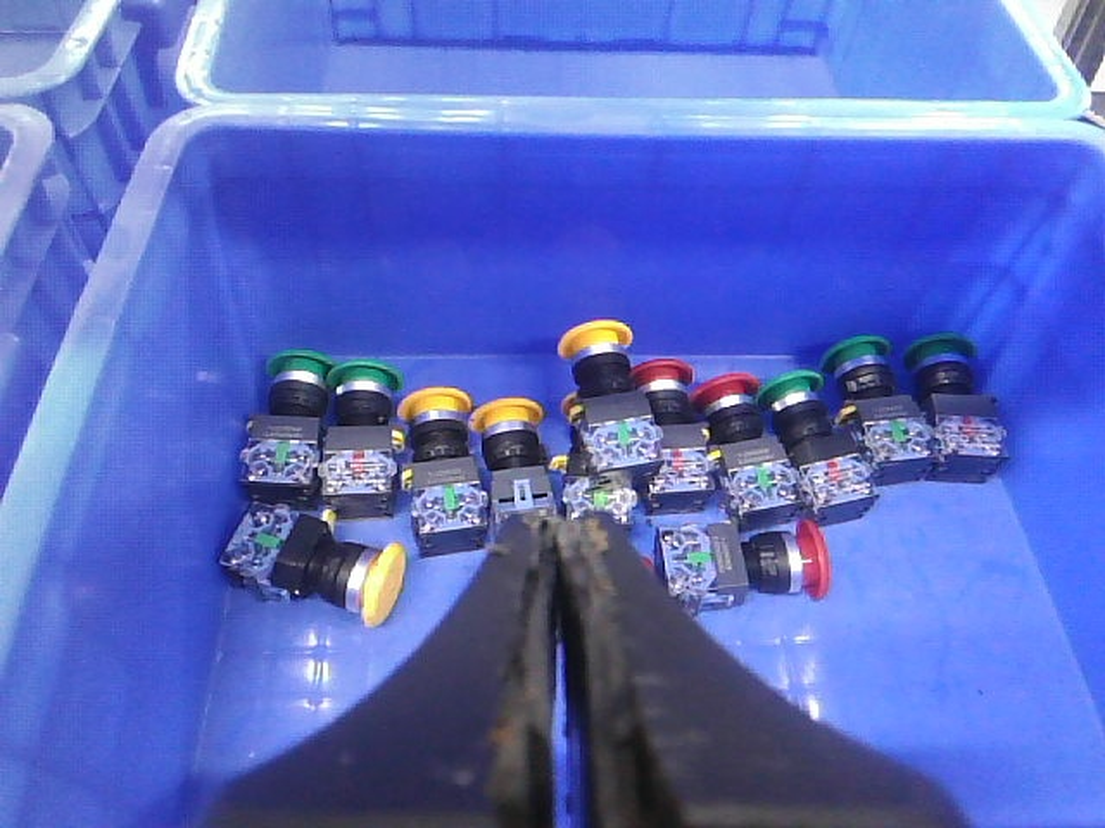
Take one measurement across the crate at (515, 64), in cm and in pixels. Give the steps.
True size ≈ 42.3 cm
Opposite edges: (180, 66), (1071, 66)
Size in the image = 1071 - 180 = 891 px
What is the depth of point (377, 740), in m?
0.061
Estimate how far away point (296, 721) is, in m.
0.366
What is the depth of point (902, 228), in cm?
42.1
